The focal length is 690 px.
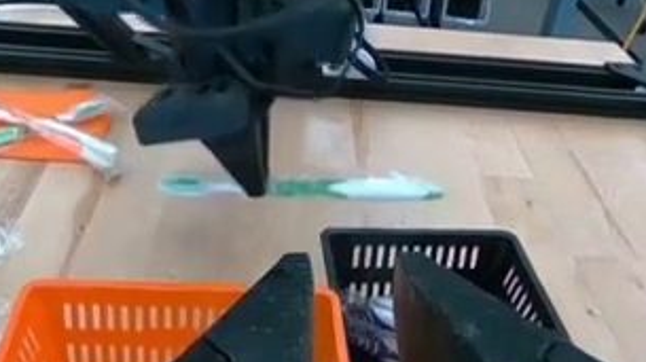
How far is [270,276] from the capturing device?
0.317ft

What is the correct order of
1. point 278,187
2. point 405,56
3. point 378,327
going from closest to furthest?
point 378,327
point 278,187
point 405,56

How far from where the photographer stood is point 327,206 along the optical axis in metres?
0.49

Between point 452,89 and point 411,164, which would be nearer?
point 411,164

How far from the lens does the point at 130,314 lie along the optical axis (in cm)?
33.3

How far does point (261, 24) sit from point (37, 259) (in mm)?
202

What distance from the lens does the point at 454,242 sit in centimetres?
39.2

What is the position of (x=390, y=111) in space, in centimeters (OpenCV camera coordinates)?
(6.0, -6.3, 62.1)

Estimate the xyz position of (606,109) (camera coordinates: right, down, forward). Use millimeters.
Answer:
(262, -67, 648)

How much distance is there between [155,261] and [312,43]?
0.17m

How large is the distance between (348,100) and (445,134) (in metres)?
0.10

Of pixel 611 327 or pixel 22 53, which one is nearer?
pixel 611 327

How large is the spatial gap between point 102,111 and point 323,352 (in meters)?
0.33

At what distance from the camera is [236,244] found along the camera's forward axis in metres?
0.45

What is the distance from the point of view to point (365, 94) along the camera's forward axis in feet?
2.08

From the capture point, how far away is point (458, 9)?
7.609 feet

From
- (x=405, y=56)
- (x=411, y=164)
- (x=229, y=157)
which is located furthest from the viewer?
(x=405, y=56)

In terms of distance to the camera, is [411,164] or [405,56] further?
[405,56]

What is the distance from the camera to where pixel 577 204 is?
524 mm

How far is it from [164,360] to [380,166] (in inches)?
10.02

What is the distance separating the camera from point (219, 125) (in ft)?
1.09

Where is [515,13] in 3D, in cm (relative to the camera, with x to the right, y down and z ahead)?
(85.7, -75.2, 309.6)
